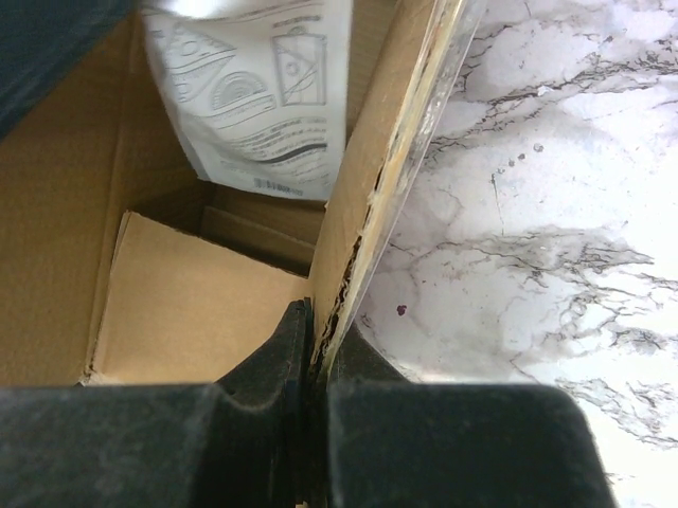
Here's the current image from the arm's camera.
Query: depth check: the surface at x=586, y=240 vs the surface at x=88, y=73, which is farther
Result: The surface at x=586, y=240.
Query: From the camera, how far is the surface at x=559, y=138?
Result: ~0.275 meters.
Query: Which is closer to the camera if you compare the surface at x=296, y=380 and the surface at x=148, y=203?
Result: The surface at x=296, y=380.
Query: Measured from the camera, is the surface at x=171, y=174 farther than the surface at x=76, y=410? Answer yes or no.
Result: Yes.
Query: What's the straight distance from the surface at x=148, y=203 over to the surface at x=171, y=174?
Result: ~0.024 meters.
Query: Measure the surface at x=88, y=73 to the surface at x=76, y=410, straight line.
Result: ~0.212 meters.
